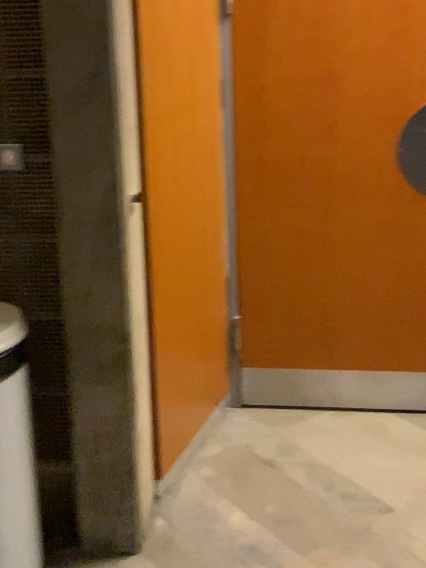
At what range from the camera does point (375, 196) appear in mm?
3147

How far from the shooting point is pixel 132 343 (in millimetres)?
2588

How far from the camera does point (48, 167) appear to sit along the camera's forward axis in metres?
2.60

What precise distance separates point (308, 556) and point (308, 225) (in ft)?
3.74

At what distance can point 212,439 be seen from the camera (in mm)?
3243

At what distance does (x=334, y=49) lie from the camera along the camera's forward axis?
2991 millimetres

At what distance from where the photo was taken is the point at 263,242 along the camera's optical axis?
10.6 feet

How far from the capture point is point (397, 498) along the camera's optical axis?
9.42 feet

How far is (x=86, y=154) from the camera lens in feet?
7.40

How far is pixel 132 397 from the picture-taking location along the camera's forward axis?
2.62m

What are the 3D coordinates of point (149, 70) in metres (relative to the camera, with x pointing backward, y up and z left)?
(-2.58, 0.63, 0.19)

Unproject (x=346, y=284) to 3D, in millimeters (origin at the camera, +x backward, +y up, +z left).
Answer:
(-3269, 0, -482)

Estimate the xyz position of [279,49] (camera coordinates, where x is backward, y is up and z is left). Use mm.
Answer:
(-3005, 799, -229)
